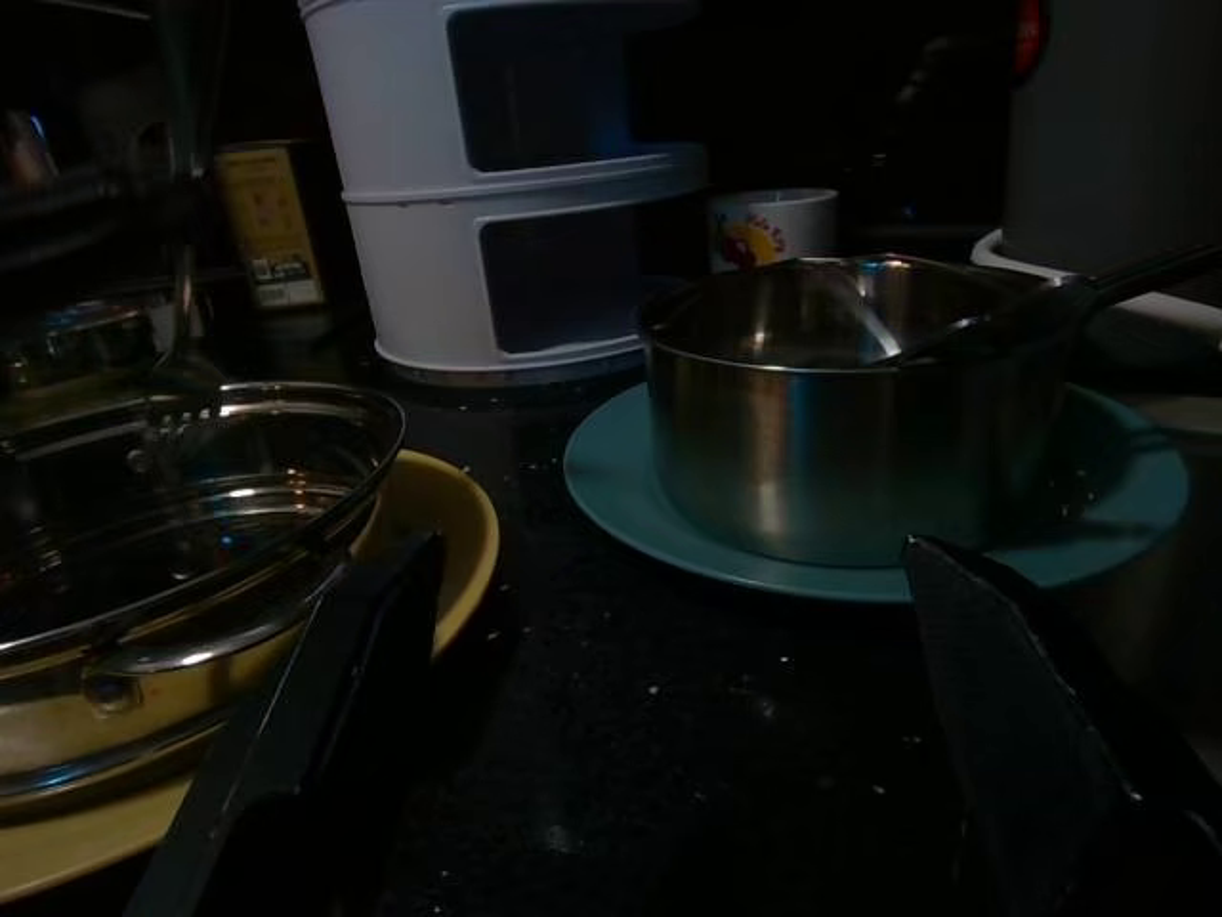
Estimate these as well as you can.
Question: Compared with the left side of the image, does the right side show less or more of the handle?
Answer: less

Question: If one arm comes in from the left edge of the photo and another from the right, which arm is nearer to the handle, right or left?
Answer: left

Question: If this image were split down the middle into two tiles, which tile would hold the steel bowl @ (799, 453), left or right?
Answer: right

